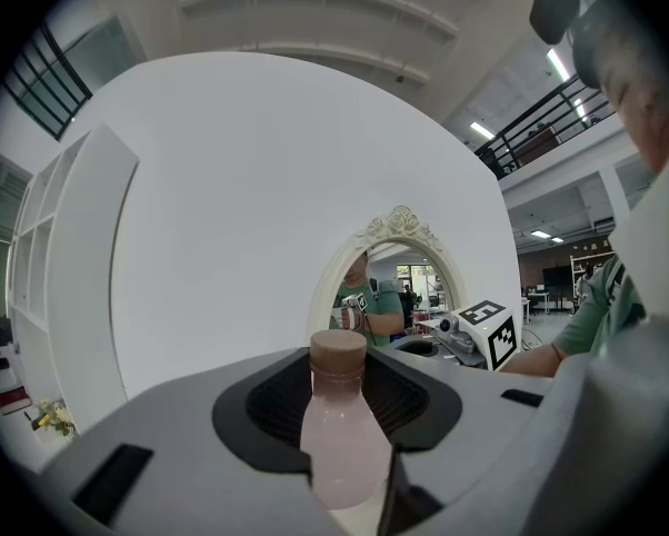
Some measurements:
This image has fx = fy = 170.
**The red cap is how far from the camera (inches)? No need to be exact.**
I'd need a view that shows the red cap, and this one doesn't.

**Give the pixel coordinates of a brown cap.**
x=338, y=348

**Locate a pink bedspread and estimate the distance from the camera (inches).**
I don't see any pink bedspread in this image.

